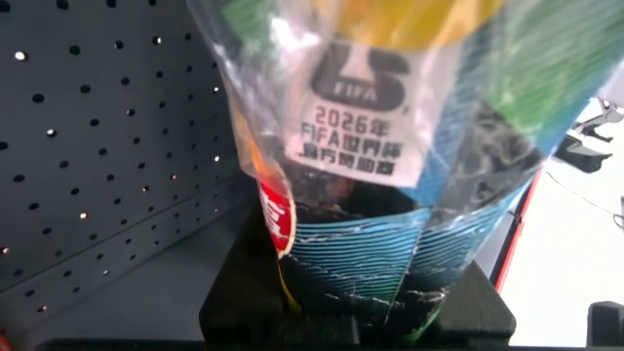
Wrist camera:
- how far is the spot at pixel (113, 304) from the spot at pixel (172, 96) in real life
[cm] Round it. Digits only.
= 19
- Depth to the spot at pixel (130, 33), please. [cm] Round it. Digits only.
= 21
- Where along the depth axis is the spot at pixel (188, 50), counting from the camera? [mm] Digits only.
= 246
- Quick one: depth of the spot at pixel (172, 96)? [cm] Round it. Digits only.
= 25
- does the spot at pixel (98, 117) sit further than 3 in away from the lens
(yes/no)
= Yes
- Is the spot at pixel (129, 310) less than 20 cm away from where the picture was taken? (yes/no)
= No
